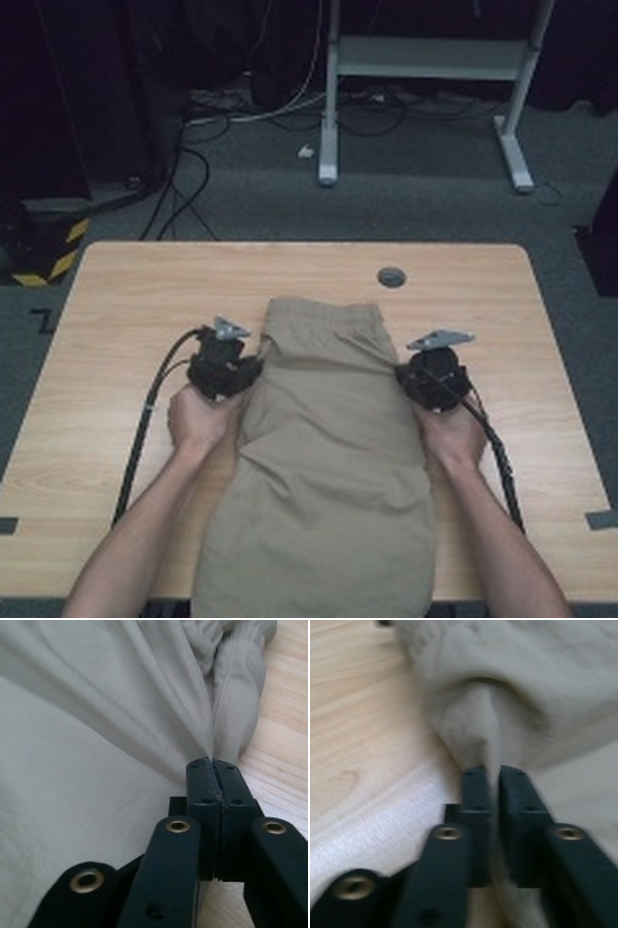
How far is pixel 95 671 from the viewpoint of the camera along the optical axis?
5.83 inches

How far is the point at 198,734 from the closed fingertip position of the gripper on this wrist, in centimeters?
2.3

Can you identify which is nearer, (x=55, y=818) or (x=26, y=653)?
(x=55, y=818)

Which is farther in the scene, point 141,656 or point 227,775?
point 141,656

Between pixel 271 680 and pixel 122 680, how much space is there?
0.085 m

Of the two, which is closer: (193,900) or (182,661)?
(193,900)

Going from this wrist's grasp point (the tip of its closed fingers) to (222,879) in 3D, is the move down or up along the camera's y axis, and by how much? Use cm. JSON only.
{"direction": "down", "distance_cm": 2.4}

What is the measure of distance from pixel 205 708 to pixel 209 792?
5.2cm

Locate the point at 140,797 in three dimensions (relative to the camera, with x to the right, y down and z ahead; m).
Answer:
(-0.005, 0.009, 0.111)

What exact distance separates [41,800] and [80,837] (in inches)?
0.96

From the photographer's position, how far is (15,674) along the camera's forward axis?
0.162m

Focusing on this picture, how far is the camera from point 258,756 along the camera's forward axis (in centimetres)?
13.3

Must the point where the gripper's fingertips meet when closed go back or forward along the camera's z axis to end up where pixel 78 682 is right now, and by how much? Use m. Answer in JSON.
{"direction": "forward", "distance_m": 0.033}

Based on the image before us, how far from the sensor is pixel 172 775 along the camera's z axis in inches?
4.49

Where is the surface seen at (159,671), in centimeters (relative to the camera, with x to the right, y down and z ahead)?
(0.3, -4.8, 13.1)

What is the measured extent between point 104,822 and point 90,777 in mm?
23

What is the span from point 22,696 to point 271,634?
146 millimetres

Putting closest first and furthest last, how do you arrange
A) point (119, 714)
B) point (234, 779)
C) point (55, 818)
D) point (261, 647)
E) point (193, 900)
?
point (193, 900) → point (234, 779) → point (55, 818) → point (119, 714) → point (261, 647)

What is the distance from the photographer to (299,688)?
0.150 m

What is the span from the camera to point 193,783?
8.7 cm

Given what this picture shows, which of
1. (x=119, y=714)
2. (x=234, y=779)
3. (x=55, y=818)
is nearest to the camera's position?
(x=234, y=779)

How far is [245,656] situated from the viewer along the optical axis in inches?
5.45

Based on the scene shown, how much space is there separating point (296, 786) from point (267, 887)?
0.078m

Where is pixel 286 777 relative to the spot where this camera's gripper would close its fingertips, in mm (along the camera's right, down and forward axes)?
(41, -5, 16)

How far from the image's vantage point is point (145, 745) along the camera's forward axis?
121 millimetres

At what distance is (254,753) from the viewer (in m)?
0.134

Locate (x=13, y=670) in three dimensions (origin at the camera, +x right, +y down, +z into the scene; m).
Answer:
(-0.077, -0.057, 0.163)
